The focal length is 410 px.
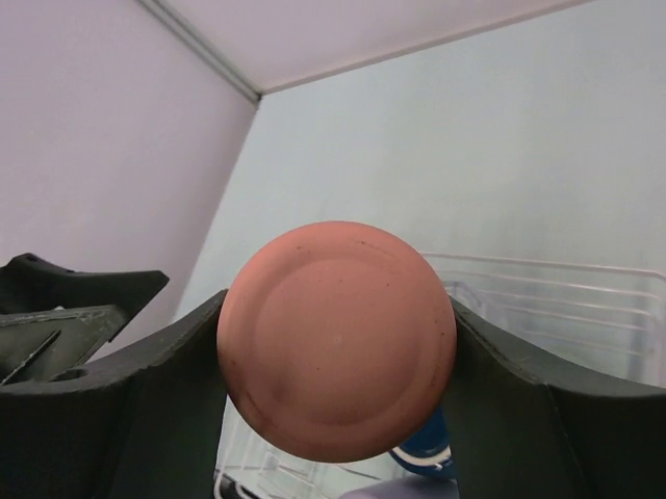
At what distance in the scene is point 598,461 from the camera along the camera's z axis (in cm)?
5.3

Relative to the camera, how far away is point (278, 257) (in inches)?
4.09

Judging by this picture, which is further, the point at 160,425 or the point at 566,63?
the point at 566,63

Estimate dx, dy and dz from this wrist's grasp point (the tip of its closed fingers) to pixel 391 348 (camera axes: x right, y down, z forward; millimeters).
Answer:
(15, 7, -48)

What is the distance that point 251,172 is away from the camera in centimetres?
81.5

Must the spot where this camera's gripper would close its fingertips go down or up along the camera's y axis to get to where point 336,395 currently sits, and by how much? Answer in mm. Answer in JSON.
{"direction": "down", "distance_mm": 18}

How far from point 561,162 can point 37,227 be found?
0.776 m

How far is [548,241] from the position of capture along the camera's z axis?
42.3 centimetres

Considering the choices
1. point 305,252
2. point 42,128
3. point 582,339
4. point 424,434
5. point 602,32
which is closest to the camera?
point 305,252

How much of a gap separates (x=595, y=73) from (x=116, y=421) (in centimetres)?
57.2

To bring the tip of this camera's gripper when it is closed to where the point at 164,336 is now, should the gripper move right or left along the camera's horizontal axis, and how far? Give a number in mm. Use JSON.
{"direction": "left", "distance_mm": 41}

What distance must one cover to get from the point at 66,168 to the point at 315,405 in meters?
0.768

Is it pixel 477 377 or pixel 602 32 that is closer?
pixel 477 377

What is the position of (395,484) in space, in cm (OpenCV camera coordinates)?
(4.4, 17.6, 30.4)

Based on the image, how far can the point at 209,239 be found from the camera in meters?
0.811

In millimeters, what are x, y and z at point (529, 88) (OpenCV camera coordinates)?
(242, -207, 511)

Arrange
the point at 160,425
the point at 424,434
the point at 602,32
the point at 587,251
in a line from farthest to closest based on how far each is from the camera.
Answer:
the point at 602,32
the point at 587,251
the point at 424,434
the point at 160,425

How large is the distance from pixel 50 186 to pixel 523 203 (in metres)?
0.725

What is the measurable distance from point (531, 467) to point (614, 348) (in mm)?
358

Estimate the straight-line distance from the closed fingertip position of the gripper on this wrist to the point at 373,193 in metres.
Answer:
0.463

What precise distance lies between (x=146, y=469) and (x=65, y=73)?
2.656 feet

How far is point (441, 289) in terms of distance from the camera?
10.8cm

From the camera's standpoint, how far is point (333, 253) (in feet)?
0.341

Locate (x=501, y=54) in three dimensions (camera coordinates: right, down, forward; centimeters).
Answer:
(22.7, -27.5, 56.0)

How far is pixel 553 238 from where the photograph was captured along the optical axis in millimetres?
423

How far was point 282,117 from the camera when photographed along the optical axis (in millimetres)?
830

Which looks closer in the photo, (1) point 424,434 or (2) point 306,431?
(2) point 306,431
